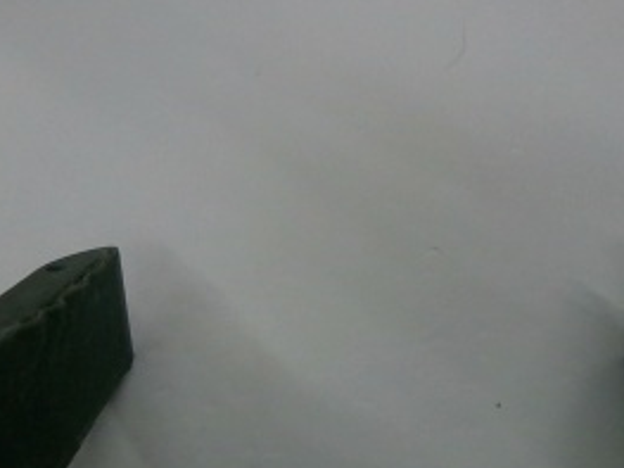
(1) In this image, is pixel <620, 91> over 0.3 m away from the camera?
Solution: No.
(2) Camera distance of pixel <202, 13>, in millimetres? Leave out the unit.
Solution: 161
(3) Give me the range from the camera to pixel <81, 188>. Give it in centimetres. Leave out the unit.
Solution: 13.6
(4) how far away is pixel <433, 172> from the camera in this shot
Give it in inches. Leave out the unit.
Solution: 5.3
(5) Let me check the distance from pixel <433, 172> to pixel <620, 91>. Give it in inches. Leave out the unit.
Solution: 2.5
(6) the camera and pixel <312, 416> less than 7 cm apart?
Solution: No.
